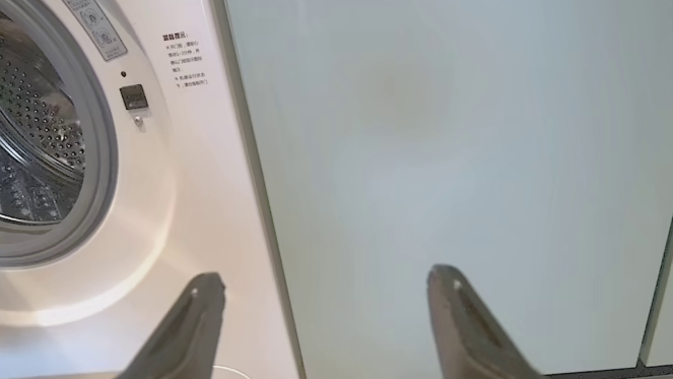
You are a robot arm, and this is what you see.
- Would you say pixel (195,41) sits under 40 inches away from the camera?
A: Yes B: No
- A
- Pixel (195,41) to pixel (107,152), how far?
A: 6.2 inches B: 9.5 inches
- A
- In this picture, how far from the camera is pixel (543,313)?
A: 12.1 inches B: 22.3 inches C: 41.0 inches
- B
